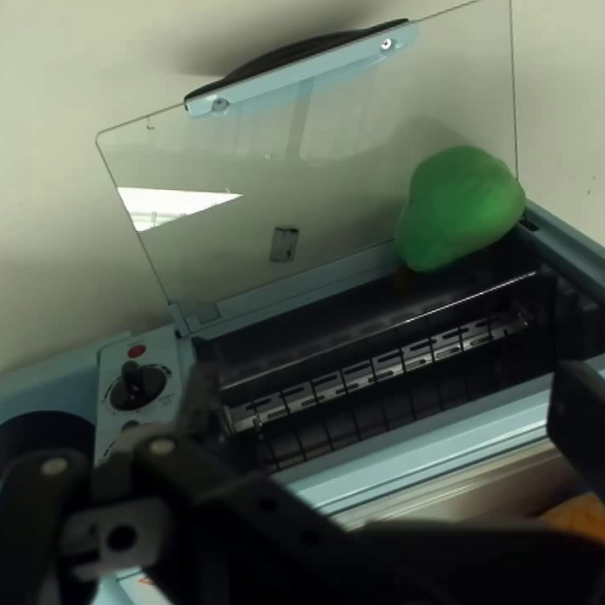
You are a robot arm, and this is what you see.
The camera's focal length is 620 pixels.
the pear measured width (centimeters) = 7.5
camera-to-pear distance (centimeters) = 35.0
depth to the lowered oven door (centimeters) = 43.6
